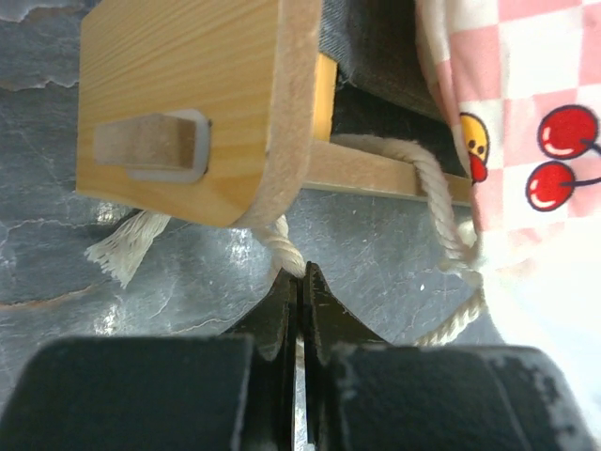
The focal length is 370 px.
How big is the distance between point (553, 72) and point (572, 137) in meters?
0.016

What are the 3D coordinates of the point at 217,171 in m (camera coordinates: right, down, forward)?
(-0.016, -0.010, 0.067)

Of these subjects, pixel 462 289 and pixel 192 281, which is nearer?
pixel 192 281

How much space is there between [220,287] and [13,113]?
10.8 cm

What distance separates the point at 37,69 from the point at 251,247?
116 millimetres

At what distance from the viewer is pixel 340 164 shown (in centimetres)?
8.5

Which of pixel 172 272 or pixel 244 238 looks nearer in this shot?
pixel 172 272

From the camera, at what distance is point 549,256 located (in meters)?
0.095

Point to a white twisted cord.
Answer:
[437, 188]

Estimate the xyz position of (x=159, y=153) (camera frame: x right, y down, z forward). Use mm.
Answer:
(-26, -13, 65)

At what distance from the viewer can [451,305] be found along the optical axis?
40.4cm

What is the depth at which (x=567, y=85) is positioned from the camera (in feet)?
0.279

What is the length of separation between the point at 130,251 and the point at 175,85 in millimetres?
94

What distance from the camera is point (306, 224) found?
22.5 centimetres

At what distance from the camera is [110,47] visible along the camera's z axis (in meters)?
0.107

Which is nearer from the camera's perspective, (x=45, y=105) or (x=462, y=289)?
(x=45, y=105)

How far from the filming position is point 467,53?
86 mm

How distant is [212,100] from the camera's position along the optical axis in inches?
2.69
